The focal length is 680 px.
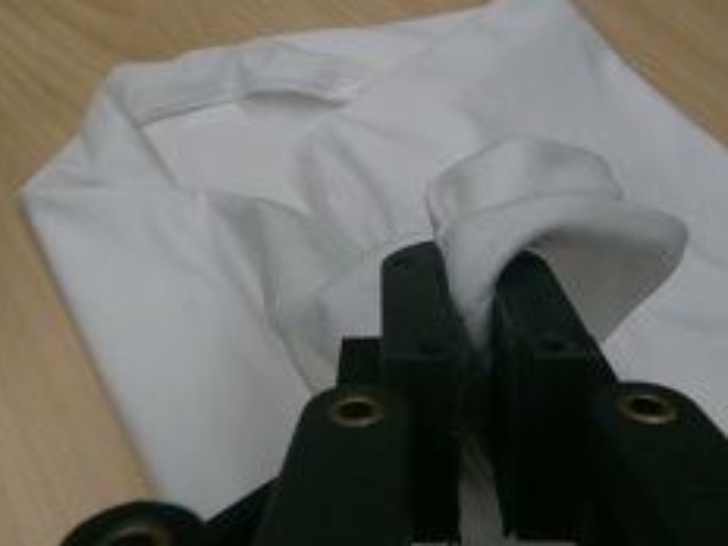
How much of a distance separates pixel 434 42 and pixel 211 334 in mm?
158

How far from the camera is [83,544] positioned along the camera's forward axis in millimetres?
61

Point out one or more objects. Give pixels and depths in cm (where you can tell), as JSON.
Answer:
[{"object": "white cloth", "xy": [544, 230], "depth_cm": 11.5}, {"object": "collar band", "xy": [230, 80]}]

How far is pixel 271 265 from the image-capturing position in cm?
23.6

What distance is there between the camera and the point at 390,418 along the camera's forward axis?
72 millimetres

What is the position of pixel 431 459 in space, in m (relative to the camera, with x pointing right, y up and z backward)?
(0.008, -0.022, -0.080)

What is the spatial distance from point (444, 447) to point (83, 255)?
0.196m

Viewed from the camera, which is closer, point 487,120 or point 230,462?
point 230,462

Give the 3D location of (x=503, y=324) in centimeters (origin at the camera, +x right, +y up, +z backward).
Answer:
(1.9, -0.7, -9.0)

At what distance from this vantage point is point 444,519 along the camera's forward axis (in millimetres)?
82

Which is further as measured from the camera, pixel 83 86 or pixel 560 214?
pixel 83 86

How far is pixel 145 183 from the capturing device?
0.255 metres

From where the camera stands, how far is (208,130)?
26.5cm

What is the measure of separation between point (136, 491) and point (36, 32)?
20.3cm

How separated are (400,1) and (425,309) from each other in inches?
10.28

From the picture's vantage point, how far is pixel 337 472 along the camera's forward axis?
0.065m

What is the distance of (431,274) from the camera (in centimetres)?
10.4

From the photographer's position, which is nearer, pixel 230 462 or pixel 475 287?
pixel 475 287
